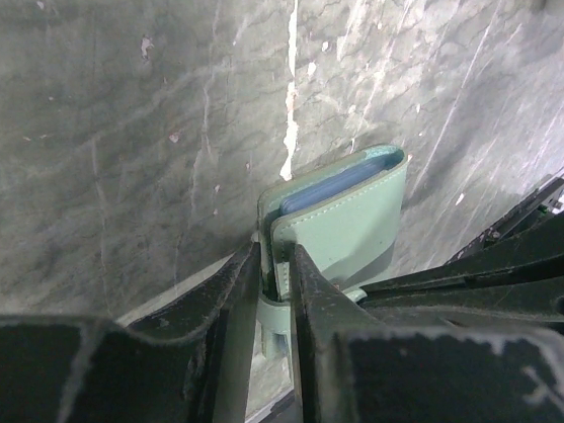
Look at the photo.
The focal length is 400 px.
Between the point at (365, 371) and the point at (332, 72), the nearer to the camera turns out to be the point at (365, 371).
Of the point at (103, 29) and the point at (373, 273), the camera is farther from the point at (373, 273).
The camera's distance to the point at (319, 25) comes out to 13 centimeters.
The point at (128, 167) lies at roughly 11 centimeters from the camera.
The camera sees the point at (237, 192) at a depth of 14 centimeters.
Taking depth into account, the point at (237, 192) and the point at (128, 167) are 4 centimeters apart.
